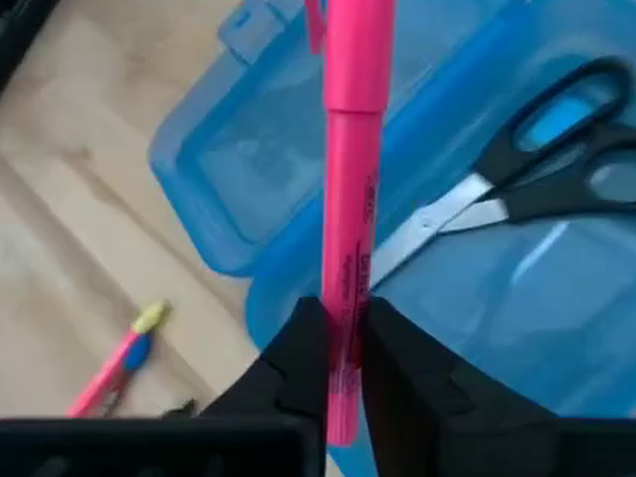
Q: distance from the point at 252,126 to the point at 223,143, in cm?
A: 2.3 cm.
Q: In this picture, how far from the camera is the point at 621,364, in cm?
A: 20.5 cm.
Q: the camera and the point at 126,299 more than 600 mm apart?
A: No.
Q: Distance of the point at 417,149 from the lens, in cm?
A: 24.2 cm.
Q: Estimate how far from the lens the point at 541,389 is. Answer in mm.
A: 214 mm.
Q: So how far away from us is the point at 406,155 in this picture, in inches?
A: 9.5 in.
